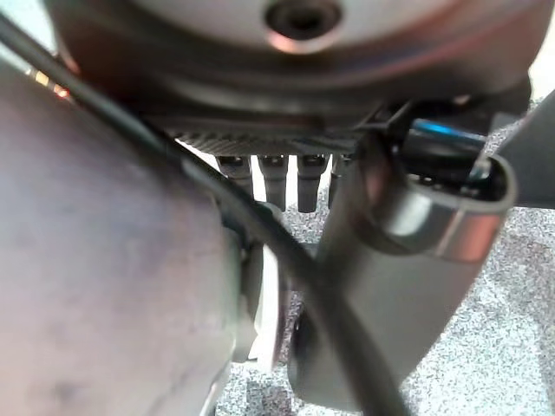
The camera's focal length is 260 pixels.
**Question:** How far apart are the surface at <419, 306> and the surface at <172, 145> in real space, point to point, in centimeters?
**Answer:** 7.1 centimeters

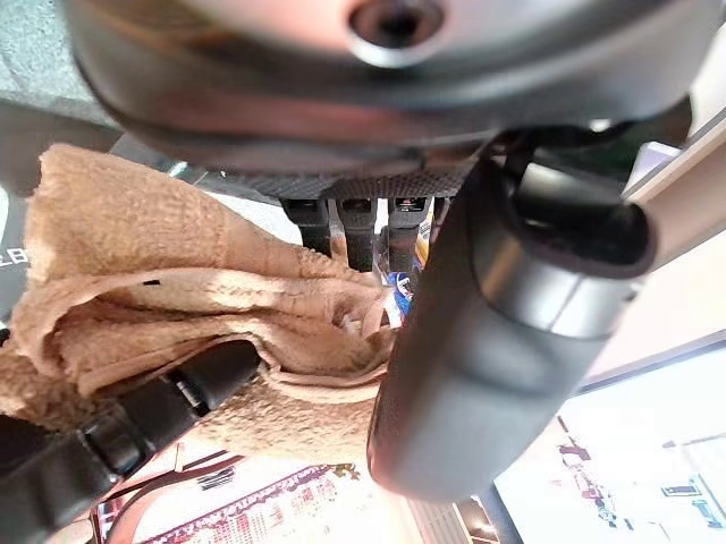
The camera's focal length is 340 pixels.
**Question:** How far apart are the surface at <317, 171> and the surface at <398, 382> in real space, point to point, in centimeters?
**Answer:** 5.0 centimeters

